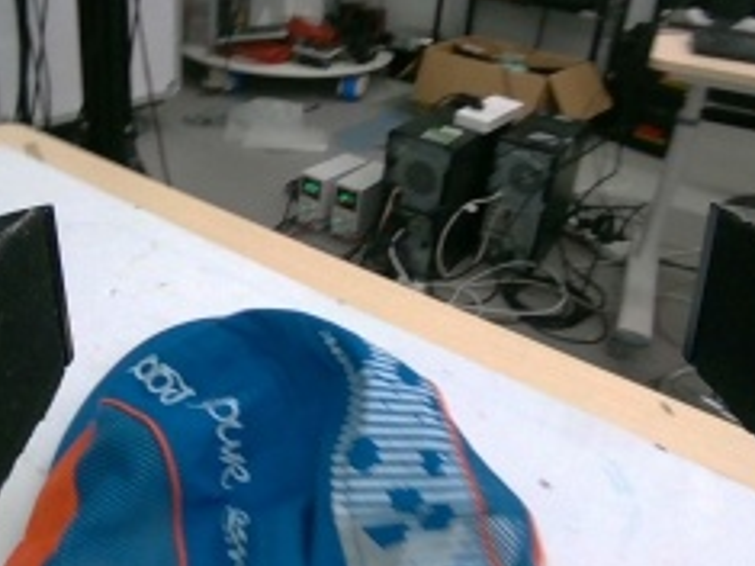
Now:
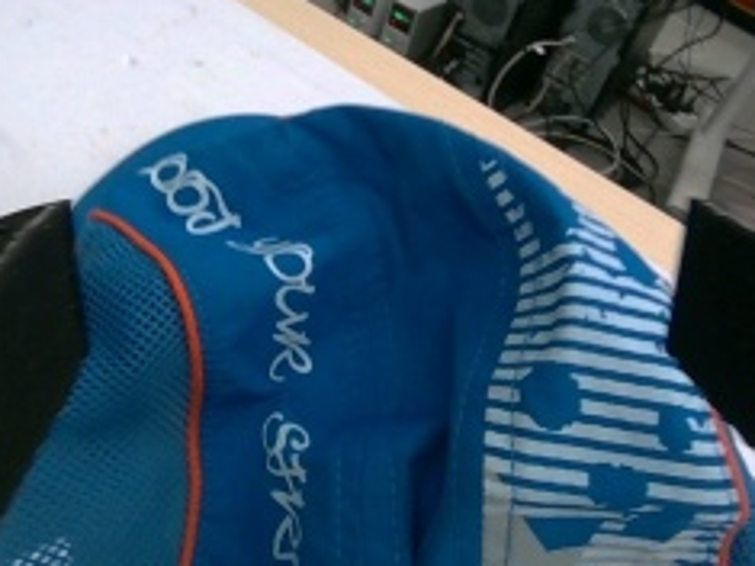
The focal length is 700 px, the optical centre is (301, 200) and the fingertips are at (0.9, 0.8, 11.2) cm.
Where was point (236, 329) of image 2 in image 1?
[195, 455]
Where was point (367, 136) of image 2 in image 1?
[263, 327]
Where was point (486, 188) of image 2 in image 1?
[326, 346]
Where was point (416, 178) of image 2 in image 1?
[290, 348]
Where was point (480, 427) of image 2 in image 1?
[329, 480]
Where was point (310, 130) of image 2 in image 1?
[229, 329]
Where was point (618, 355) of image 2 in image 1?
[395, 425]
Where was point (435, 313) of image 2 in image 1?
[311, 424]
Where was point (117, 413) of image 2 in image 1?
[127, 519]
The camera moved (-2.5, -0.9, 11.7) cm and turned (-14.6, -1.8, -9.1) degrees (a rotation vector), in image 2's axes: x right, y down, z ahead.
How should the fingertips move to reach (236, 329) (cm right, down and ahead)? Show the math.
Match in image 1: (195, 455)
Lens distortion: small
Corrected for the turn = (195, 455) rotated by (14.6, 1.8, 9.1) degrees = (199, 250)
Parallax in y = 250 - 329 = -79 px
Pixels from centre = 250 - 200 = 50 px
Depth = (focal length · move down - pixels from centre · move ahead) / parallax = (700 · (-0.9) - 50 · 11.7) / (-79) = (-630 - 585) / (-79) = -1215 / (-79) = 15.4 cm
Right of the camera = (x - centre x) · depth / focal length = (236 - 301) · 15.4 / 700 = -1.4 cm
Down from the camera = (y - centre y) · depth / focal length = (329 - 200) · 15.4 / 700 = 2.8 cm
From the fingertips = (right, down, depth) - fingertips = (-1.4, 2.8, 15.4) - (0.9, 0.8, 11.2) = (-2.3, 2.0, 4.2) cm
Between the fingers? no
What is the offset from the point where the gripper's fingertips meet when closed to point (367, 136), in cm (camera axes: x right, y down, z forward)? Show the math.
Match in image 1: (263, 327)
Lens distortion: small
Corrected for the turn = (263, 327) rotated by (14.6, 1.8, 9.1) degrees = (280, 142)
Parallax in x = 280 - 367 = -87 px
Pixels from centre = 280 - 301 = -21 px
Depth = (focal length · move right - pixels from centre · move ahead) / parallax = (700 · (-2.5) - (-21) · 11.7) / (-87) = (-1750 - (-245.7)) / (-87) = -1504.3 / (-87) = 17.3 cm
Right of the camera = (x - centre x) · depth / focal length = (367 - 301) · 17.3 / 700 = 1.6 cm
Down from the camera = (y - centre y) · depth / focal length = (136 - 200) · 17.3 / 700 = -1.6 cm
From the fingertips = (right, down, depth) - fingertips = (1.6, -1.6, 17.3) - (0.9, 0.8, 11.2) = (0.7, -2.4, 6.1) cm
Between the fingers? no
